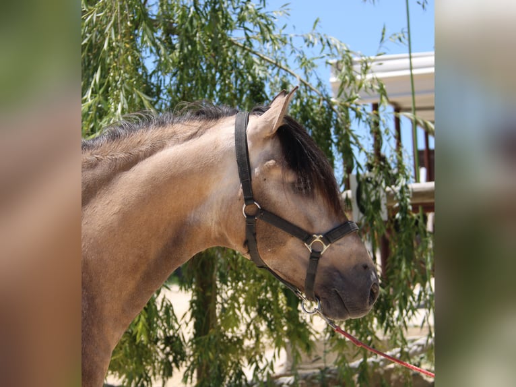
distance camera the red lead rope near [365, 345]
72.9 in.
